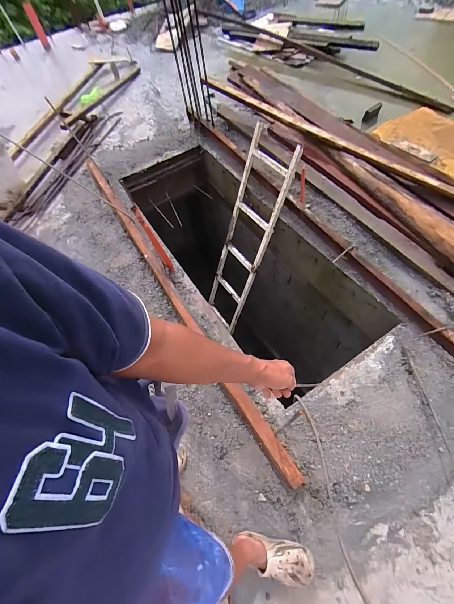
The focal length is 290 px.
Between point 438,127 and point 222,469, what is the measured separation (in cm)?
259.2

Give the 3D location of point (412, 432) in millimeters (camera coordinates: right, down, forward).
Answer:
(741, 518, 1078)

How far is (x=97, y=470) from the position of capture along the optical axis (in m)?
0.209

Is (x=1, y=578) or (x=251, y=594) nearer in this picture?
(x=1, y=578)

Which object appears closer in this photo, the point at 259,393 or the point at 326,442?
the point at 326,442

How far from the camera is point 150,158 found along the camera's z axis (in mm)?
2284

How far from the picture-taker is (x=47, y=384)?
183mm

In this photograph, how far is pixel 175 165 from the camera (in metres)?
2.280

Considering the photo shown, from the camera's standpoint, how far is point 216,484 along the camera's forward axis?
1.102 meters

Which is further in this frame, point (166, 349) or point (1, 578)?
point (166, 349)

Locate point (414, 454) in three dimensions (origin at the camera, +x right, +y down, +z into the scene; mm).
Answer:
(728, 588, 1044)

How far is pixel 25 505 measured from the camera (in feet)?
0.536

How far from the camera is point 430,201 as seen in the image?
1.575 meters

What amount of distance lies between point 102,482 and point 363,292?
1.568 meters

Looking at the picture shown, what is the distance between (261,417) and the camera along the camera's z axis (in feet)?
3.844

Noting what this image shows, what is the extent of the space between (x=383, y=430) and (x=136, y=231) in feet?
5.402

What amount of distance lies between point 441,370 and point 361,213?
944mm

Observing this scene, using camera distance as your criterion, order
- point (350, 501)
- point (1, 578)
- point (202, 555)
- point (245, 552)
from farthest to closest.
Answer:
point (350, 501) → point (245, 552) → point (202, 555) → point (1, 578)

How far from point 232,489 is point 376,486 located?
0.541 meters

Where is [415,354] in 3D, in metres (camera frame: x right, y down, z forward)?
(0.864, 0.238, 1.241)

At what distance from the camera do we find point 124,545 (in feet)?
0.921

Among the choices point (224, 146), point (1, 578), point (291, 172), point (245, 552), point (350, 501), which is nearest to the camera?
point (1, 578)

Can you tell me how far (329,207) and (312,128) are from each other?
550mm
